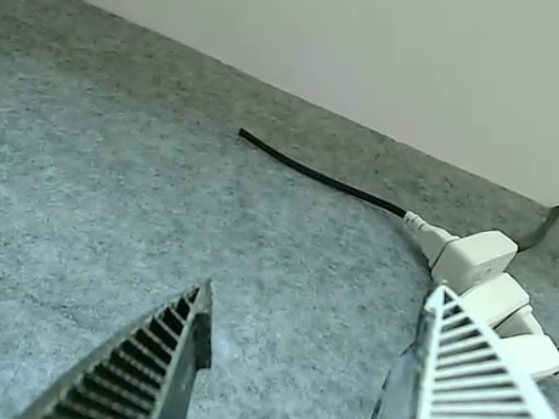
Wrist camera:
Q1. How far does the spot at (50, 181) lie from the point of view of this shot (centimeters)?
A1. Maybe 29.0 cm.

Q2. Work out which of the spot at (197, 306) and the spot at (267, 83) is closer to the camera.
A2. The spot at (197, 306) is closest.

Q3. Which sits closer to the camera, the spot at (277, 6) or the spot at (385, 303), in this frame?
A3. I'd say the spot at (385, 303).

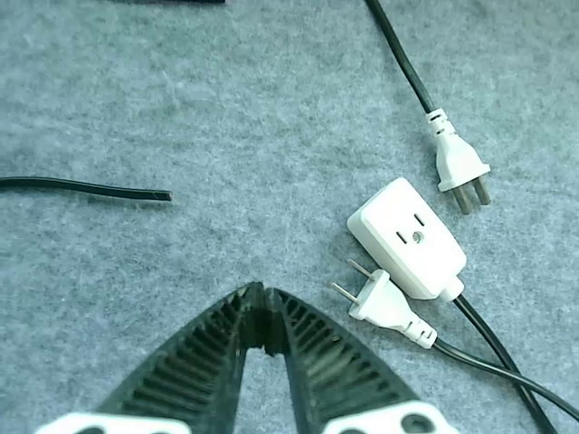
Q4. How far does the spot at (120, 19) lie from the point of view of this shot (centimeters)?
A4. Maybe 19.4 cm.

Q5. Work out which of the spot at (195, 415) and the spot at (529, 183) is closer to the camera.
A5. The spot at (195, 415) is closest.

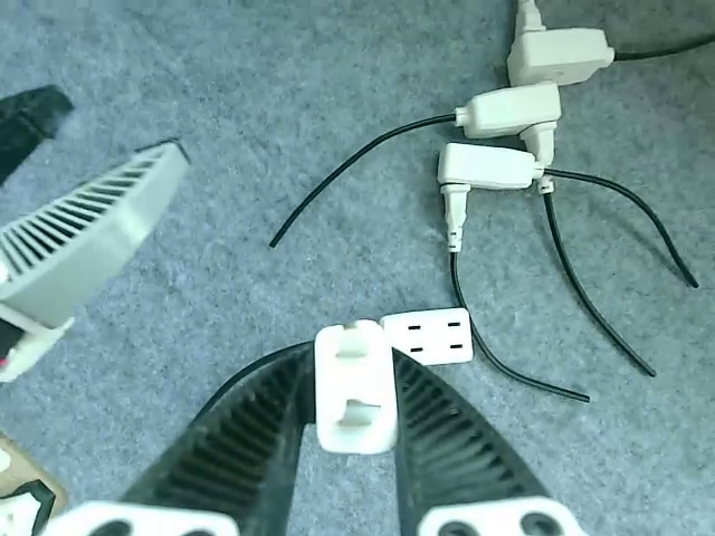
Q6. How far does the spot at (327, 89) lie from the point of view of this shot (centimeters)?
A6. Maybe 29.3 cm.

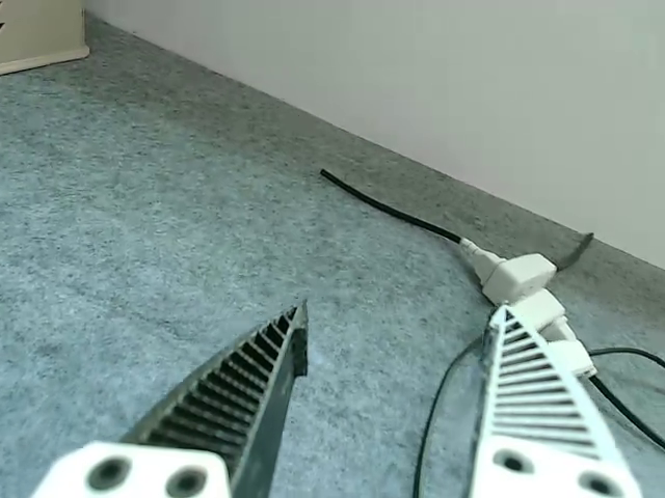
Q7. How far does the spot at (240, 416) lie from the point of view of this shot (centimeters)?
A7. Maybe 9.0 cm.

